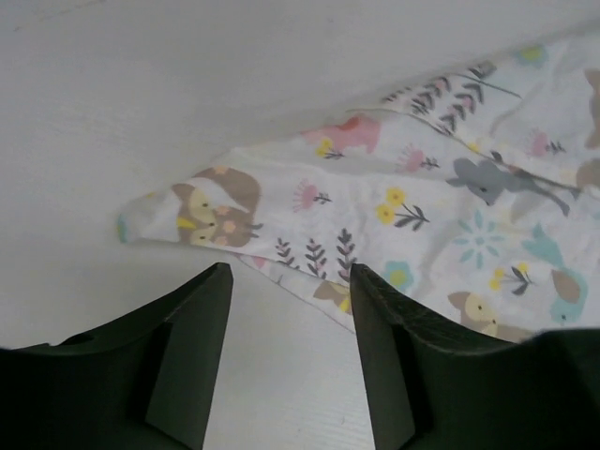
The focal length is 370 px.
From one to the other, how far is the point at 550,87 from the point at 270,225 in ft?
0.772

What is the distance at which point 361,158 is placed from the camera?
272mm

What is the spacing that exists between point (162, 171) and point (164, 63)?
3.23 inches

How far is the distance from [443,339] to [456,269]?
8.52 inches

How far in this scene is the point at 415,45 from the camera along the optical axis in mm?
275

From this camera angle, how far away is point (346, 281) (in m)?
0.270

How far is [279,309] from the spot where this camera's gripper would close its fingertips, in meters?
0.129

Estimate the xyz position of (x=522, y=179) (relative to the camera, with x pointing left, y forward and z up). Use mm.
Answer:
(-164, 271, 38)

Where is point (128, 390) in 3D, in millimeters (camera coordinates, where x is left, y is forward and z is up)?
(31, 65, -29)

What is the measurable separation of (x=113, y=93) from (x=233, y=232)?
14.0cm

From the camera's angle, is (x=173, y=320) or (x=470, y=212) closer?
(x=173, y=320)

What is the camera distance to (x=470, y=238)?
270mm

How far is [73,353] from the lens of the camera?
5.6cm

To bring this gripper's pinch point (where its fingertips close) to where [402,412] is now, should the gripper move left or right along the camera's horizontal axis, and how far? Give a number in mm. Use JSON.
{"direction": "right", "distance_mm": 27}

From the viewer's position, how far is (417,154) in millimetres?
271

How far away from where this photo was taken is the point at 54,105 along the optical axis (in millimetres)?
275

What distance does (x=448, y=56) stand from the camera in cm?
27.5

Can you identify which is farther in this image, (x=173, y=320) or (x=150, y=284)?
(x=150, y=284)

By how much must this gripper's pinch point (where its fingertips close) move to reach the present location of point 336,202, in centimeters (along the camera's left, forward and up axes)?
(-3.1, 12.2, 3.7)

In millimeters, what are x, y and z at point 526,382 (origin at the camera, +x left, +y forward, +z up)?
(-24, 40, -17)

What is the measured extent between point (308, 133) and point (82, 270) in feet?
0.647

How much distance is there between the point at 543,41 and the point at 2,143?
41.8 cm

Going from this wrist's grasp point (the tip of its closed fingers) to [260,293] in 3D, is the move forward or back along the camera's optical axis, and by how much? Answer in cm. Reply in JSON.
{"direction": "forward", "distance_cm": 12.2}

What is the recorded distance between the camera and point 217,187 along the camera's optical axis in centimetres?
27.4
